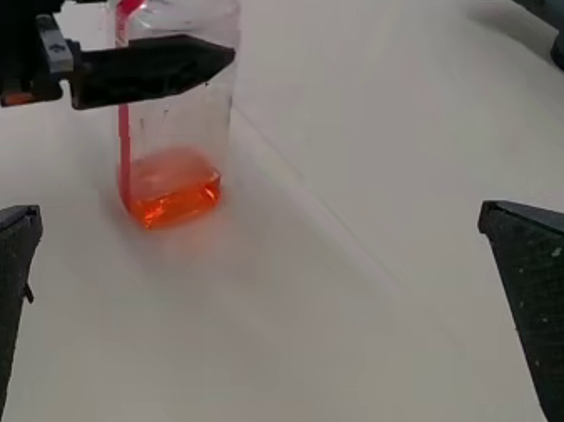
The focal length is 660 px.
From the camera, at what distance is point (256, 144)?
0.418 meters

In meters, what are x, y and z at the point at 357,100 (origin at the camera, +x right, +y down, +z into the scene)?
(0.052, -0.077, 0.466)

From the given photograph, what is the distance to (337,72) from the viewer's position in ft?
1.606

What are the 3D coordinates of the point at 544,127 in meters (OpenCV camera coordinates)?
(0.180, -0.059, 0.476)

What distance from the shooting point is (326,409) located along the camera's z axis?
11.74 inches

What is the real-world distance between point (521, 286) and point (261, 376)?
0.220 metres

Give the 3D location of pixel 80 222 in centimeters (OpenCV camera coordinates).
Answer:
(-10.9, 0.7, 34.8)

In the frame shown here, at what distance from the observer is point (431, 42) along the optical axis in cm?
53.7

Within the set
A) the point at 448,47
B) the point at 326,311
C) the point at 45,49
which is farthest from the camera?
the point at 448,47

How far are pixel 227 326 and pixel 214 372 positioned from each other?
0.026m

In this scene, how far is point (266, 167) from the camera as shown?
404 mm

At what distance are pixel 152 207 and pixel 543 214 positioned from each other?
0.280 meters

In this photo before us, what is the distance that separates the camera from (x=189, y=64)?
11.67 inches

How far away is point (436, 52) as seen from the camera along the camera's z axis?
528 millimetres

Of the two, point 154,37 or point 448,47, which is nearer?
point 154,37

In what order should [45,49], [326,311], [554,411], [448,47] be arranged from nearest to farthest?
[554,411]
[45,49]
[326,311]
[448,47]

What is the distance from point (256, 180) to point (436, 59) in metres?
0.210

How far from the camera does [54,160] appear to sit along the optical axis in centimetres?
37.9

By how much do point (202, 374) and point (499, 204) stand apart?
0.715 ft

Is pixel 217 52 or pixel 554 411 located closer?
pixel 554 411

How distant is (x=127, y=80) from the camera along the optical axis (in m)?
0.281

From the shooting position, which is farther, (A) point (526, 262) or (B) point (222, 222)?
(B) point (222, 222)

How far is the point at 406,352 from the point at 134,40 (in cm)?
19.2
